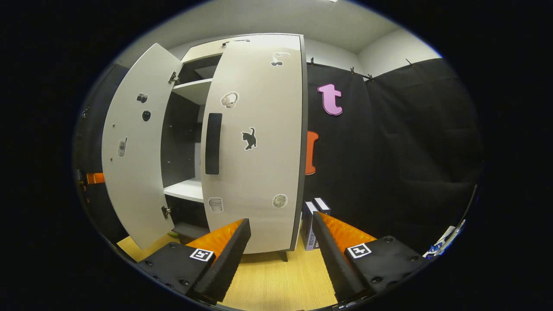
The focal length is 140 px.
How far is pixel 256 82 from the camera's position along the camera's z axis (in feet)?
1.146

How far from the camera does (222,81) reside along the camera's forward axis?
330mm

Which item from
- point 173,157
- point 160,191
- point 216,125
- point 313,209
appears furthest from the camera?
point 313,209

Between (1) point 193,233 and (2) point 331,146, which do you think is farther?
(2) point 331,146

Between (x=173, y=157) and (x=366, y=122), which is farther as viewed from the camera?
(x=366, y=122)

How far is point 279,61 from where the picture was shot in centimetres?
35.3

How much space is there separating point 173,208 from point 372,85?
5.604 ft

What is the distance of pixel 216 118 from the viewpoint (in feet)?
0.975

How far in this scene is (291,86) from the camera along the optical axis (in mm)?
366

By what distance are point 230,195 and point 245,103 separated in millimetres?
296

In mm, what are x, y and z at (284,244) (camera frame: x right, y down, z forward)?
(29, 350, 408)

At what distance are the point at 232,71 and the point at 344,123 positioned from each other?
0.852m

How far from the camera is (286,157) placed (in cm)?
37.8

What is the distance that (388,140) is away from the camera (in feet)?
2.560

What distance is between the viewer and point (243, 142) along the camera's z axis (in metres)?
0.357

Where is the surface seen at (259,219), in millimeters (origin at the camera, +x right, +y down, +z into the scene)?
(-53, 212, 387)

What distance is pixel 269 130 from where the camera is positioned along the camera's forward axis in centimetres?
36.6

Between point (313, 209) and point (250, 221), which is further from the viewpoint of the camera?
point (313, 209)

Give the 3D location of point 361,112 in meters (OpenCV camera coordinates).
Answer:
(0.680, -0.428, 0.894)

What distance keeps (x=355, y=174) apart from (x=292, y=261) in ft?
2.564

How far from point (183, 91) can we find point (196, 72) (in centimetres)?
18.3

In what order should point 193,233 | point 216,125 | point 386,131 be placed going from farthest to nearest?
1. point 386,131
2. point 193,233
3. point 216,125

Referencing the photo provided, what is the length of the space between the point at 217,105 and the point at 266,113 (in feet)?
0.476
